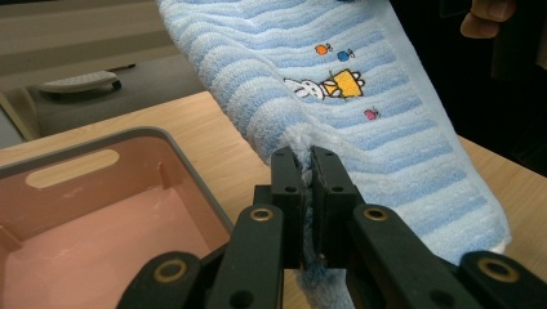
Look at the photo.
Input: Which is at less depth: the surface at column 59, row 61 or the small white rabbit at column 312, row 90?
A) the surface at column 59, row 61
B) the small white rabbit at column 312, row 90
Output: B) the small white rabbit at column 312, row 90
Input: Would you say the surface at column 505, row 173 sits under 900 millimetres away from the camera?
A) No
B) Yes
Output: B) Yes
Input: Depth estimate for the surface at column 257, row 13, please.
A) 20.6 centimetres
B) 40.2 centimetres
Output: A) 20.6 centimetres
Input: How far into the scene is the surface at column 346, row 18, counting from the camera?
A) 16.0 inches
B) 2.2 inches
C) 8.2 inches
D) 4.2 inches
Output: C) 8.2 inches
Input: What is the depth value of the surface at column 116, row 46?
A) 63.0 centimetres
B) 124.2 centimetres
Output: B) 124.2 centimetres
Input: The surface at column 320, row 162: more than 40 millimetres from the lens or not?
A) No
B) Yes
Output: B) Yes
